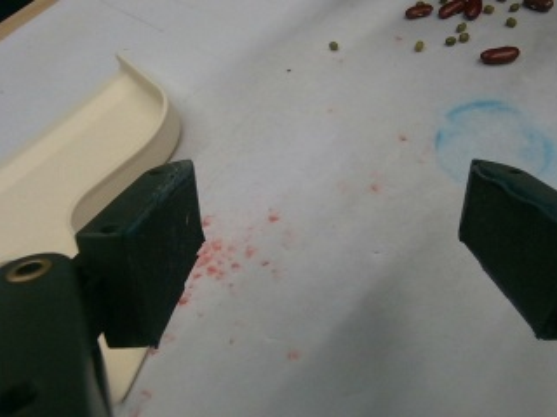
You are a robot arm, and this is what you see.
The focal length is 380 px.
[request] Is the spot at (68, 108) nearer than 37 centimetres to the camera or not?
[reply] yes
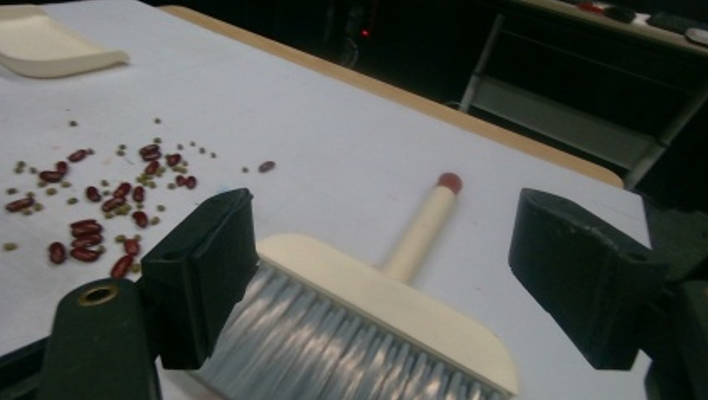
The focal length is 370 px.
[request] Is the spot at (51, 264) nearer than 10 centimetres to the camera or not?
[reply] no
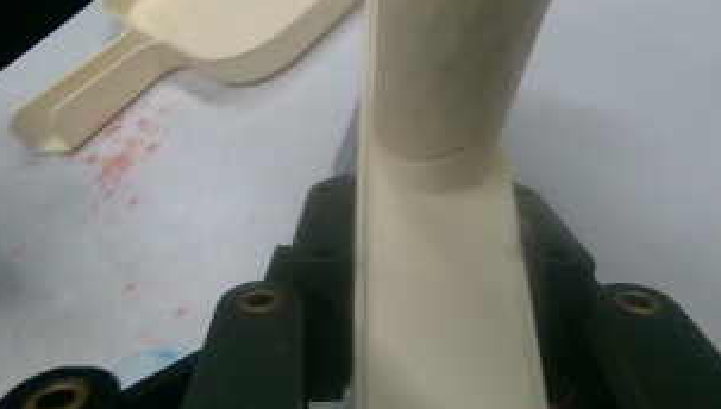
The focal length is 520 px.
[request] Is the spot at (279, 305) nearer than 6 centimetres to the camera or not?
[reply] no
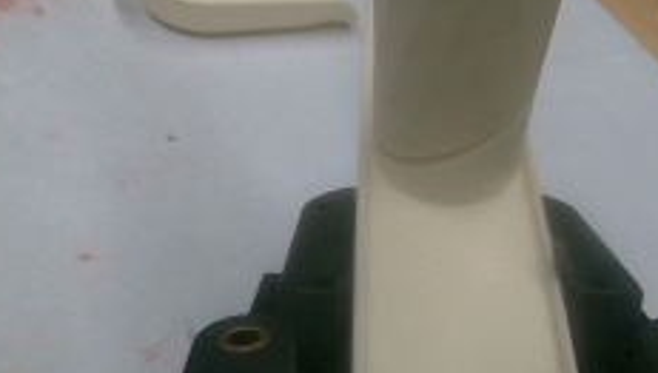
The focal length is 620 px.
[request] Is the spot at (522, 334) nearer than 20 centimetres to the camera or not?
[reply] yes
